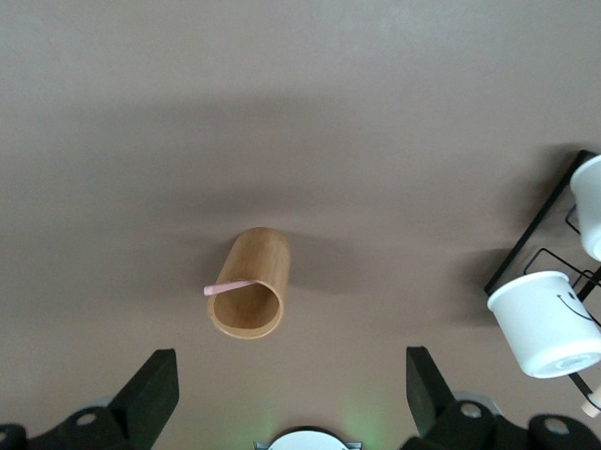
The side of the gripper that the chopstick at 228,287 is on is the left.
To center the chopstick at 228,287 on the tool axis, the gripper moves 8.1 cm left and 4.9 cm down.
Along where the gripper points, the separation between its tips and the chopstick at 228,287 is 23.8 cm.
